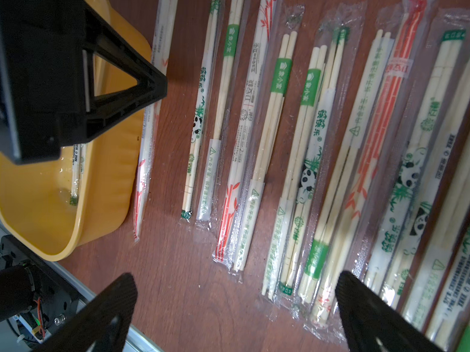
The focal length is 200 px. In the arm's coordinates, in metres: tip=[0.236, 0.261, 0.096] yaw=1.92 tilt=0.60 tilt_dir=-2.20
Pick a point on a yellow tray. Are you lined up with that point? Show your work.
Yellow tray: pixel (51, 225)
Spot straight below the gripper: (274, 238)
Offset right in the picture ~ -0.262 m
Offset up in the picture ~ -0.009 m (as if seen from straight overhead; perspective puts the point's pixel above the landing spot)
Picture right, in the arm's axes = (cos(yaw), sin(yaw)) = (cos(1.92), sin(1.92)) = (-0.342, 0.940)
Picture up, in the arm's axes = (-sin(yaw), cos(yaw)) = (-0.940, -0.342)
Move = offset right * picture right + offset up * picture up = -0.262 * (-0.342, 0.940) + (-0.009) * (-0.940, -0.342) = (0.098, -0.243) m
Target = tip + move = (0.236, 0.261) + (0.098, -0.243) = (0.334, 0.018) m
Length of the move = sqrt(0.098**2 + (-0.243)**2) = 0.262 m
Lined up (within 0.02 m)? 0.262 >= 0.02, so no
